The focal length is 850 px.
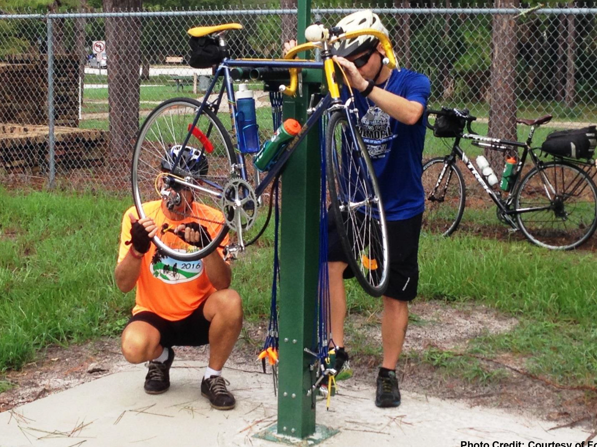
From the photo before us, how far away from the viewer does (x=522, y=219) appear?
8075mm

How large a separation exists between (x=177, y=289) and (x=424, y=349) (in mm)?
1600

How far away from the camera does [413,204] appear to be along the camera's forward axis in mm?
4218

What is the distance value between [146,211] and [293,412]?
1.33 metres

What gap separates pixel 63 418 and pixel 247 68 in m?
1.87

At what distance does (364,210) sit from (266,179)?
557 millimetres

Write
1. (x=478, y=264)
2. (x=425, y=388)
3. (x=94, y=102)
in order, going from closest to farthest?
1. (x=425, y=388)
2. (x=478, y=264)
3. (x=94, y=102)

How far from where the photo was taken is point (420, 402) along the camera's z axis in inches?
169

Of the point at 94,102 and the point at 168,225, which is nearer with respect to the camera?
the point at 168,225

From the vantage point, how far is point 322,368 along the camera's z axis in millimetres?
3755

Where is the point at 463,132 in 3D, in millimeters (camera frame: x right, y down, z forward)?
(1581, -872, 8189)

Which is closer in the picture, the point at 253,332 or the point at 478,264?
the point at 253,332

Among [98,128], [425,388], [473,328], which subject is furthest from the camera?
[98,128]

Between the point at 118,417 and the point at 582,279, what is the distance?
3510mm

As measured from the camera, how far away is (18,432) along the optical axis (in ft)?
12.6

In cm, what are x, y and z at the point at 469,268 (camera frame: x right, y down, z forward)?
(126, 34, 630)

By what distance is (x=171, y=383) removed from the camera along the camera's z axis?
14.9 feet

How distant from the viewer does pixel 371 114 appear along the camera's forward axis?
422 centimetres

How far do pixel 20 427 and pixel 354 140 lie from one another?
2010mm

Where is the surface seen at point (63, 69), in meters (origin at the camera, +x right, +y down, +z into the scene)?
(-3.87, -2.54, 14.02)

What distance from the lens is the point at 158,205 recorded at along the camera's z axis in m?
4.35

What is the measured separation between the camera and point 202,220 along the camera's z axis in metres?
4.09

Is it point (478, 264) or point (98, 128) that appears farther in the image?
point (98, 128)
